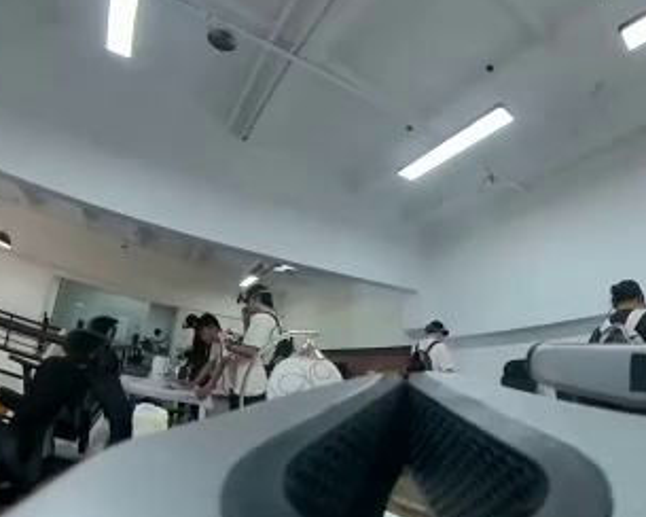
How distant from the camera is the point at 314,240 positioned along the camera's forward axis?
374.1cm

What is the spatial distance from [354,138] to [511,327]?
274.7 centimetres

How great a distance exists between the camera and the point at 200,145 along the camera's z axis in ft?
10.924

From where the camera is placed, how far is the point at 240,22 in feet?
7.749

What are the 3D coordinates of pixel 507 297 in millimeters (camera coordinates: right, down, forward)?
(2025, 484, 3181)

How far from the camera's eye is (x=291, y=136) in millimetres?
3584

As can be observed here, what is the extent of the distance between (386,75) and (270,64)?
3.470ft

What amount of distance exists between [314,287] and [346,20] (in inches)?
206.90

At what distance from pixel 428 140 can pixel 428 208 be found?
1.257m

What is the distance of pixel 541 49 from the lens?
1852 mm

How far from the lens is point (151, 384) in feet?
9.394

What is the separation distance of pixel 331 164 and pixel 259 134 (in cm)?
94.6

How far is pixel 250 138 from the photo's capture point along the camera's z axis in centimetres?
359.6

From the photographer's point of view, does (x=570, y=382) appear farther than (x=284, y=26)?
No

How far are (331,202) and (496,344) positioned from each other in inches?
102.74

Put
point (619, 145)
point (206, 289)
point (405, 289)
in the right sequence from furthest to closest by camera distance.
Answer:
point (206, 289) > point (405, 289) > point (619, 145)

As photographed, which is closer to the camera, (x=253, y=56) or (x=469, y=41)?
(x=469, y=41)

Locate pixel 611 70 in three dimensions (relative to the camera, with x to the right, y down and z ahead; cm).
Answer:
(238.8, -161.0, 173.1)

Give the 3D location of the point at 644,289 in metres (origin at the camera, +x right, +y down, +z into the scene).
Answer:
(2.760, 0.361, 1.919)

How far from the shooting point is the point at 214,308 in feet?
21.293

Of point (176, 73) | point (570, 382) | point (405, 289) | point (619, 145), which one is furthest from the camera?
point (405, 289)

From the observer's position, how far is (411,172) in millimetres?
2837

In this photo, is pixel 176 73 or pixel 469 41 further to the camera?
pixel 176 73
